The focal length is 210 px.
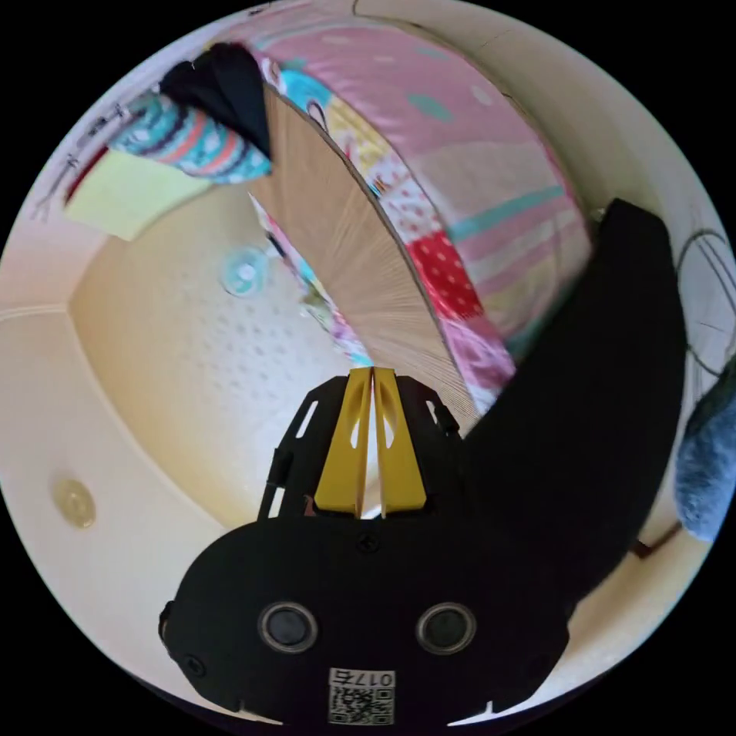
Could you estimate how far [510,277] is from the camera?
18.7 cm

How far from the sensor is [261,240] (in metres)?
1.31

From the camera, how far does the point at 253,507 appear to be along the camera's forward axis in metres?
1.72

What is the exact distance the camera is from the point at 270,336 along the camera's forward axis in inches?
59.26

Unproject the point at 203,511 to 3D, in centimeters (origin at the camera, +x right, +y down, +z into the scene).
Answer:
(-179.6, 153.9, 161.1)

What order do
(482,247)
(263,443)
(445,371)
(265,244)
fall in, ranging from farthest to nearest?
1. (263,443)
2. (265,244)
3. (445,371)
4. (482,247)

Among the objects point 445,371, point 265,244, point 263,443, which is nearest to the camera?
point 445,371

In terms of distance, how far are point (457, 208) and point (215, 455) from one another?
2.21 meters

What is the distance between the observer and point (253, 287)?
1.22 m

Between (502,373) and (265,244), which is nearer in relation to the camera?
(502,373)

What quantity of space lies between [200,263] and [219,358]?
767 mm

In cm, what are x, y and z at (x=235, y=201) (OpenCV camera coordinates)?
(-101.5, -128.9, 117.8)

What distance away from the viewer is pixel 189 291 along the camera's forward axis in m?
1.26

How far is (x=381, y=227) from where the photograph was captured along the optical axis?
243mm

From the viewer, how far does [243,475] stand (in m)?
1.64

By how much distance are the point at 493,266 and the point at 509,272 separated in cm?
2.2

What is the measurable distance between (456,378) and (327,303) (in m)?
0.91

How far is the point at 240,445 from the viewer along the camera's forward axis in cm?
158.7

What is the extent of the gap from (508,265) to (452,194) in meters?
0.09

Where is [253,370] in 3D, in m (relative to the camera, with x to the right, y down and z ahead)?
(-0.881, 0.013, 1.517)

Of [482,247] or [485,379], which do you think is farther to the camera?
[485,379]

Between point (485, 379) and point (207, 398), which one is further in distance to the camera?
point (207, 398)

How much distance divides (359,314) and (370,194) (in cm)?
45.3
